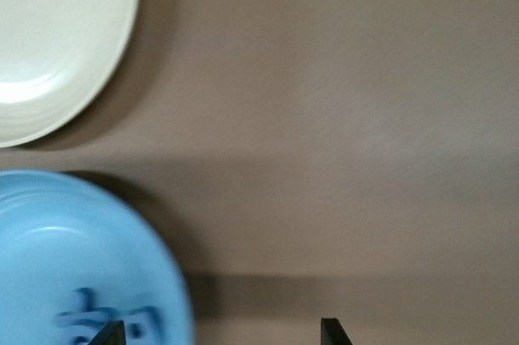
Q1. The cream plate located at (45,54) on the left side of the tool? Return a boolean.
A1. True

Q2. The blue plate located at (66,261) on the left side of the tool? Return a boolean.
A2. True

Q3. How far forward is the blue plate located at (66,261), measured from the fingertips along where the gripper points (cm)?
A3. 5.9 cm.

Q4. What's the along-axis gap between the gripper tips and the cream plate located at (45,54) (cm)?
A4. 5.9 cm.

